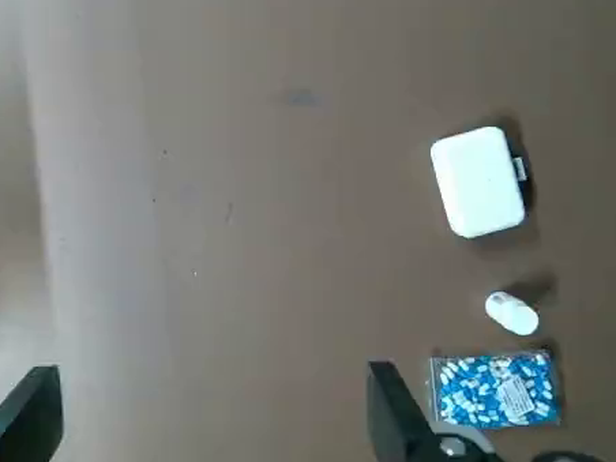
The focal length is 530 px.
1. To head to the small white bottle, should the blue pill packet move down or up in the image?
Up
2. Is the blue pill packet too wide for the jaws at an opening of 7 inches?
No
